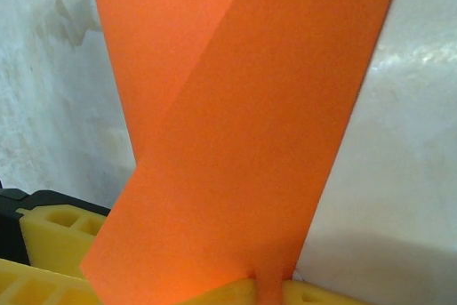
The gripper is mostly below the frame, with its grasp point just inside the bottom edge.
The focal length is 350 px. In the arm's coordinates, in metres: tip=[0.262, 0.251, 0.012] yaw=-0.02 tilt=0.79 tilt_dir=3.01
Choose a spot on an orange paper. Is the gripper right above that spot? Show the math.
Orange paper: pixel (212, 211)
Going straight down, the gripper lands at: (270, 295)
Gap right in the picture ≈ -0.010 m
Gap up in the picture ≈ 0.025 m
Picture right, in the arm's axes = (cos(yaw), sin(yaw)) = (cos(-0.02), sin(-0.02)) = (1.000, -0.020)
Picture up, in the arm's axes = (-sin(yaw), cos(yaw)) = (0.020, 1.000)
Move = gap right * picture right + gap up * picture up = -0.010 * (1.000, -0.020) + 0.025 * (0.020, 1.000) = (-0.009, 0.025) m
Target = tip + move = (0.262, 0.251) + (-0.009, 0.025) = (0.253, 0.276) m
Length of the move = sqrt((-0.009)^2 + 0.025^2) = 0.027 m
Lined up (within 0.02 m)? 0.027 >= 0.02, so no
